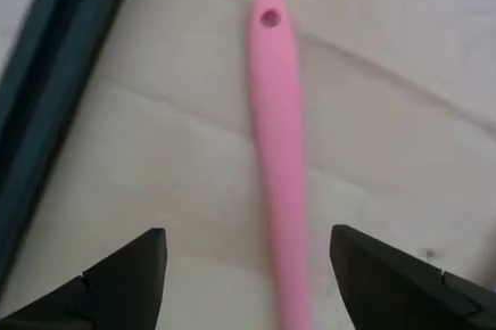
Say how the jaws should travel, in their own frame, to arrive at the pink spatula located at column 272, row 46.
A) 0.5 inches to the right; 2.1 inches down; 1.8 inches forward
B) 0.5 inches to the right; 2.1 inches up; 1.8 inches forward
B
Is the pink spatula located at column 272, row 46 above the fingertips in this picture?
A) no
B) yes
B
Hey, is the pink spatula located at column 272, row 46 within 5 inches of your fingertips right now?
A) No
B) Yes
B
